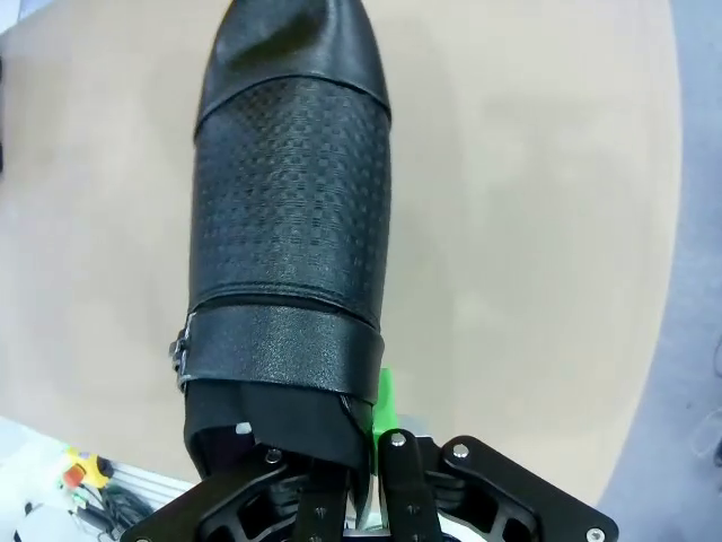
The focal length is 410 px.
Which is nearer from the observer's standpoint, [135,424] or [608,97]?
[608,97]

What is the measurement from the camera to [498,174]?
29.1cm

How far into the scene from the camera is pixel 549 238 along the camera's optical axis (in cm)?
29.7

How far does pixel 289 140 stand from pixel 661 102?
1.045ft

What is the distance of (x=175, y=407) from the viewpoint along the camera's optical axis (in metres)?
0.403

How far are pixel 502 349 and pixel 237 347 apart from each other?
275mm

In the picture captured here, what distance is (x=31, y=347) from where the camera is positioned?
0.426 metres

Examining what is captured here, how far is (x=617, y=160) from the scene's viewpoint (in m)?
0.270

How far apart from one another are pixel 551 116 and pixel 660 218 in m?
0.129

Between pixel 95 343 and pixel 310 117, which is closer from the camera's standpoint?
pixel 310 117

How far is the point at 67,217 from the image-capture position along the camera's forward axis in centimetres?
35.8

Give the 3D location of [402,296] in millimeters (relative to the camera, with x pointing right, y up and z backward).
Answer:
(33, -14, -329)

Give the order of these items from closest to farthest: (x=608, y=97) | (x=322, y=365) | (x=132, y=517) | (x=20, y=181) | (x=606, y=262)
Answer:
(x=322, y=365) → (x=608, y=97) → (x=606, y=262) → (x=20, y=181) → (x=132, y=517)

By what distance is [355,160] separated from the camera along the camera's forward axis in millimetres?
117

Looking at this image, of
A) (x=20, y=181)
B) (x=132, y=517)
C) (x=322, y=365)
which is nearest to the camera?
(x=322, y=365)

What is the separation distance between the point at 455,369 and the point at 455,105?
21.6 centimetres

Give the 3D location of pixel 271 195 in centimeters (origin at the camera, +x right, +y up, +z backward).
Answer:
(-2.5, 2.3, -11.1)

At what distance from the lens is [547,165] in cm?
28.2

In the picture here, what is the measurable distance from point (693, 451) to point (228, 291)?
187.1 centimetres

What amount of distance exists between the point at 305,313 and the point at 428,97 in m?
0.237

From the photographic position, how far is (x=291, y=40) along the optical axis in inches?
4.68

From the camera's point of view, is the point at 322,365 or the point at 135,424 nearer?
the point at 322,365

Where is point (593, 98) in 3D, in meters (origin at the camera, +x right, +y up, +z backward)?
(0.181, 0.140, -0.260)
